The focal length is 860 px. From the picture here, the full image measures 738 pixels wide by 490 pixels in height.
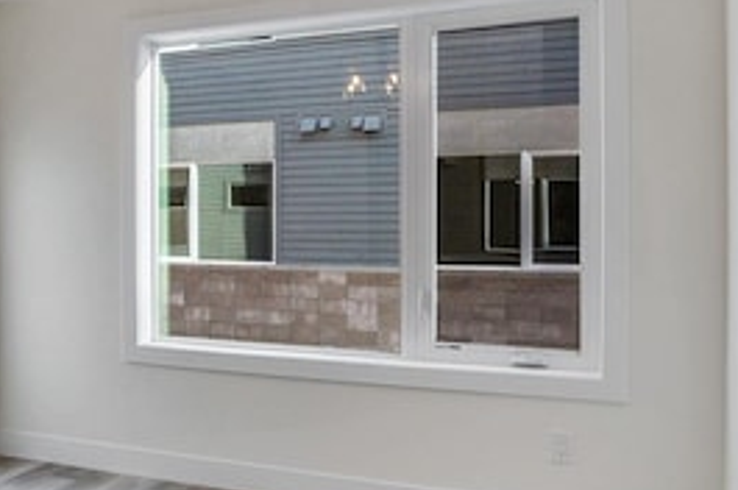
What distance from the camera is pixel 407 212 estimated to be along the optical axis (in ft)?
13.4

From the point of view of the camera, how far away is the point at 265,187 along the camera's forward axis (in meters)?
4.37

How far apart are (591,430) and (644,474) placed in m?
0.24

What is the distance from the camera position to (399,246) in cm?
413

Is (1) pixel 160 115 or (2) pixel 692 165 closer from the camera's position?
(2) pixel 692 165

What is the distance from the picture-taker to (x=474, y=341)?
4.05 meters

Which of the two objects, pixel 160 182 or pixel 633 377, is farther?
pixel 160 182

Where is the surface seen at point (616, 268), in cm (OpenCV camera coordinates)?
(93, 9, 373)

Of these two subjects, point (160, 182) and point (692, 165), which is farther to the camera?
point (160, 182)

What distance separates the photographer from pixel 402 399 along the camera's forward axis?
3950 mm

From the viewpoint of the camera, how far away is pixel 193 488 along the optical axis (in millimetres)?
4151

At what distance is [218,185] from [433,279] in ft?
3.92

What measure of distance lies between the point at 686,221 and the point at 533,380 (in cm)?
84

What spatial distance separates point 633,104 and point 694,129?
231 mm

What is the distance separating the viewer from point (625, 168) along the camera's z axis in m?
3.71

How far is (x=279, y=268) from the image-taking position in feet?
14.2

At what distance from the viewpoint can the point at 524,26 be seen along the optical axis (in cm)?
397

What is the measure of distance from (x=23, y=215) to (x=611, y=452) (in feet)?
9.94

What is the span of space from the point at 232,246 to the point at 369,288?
2.44 feet

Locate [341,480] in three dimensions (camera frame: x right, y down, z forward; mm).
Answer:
(-149, 1063, 4017)

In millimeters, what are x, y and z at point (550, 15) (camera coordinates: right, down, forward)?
(726, -976, 3915)
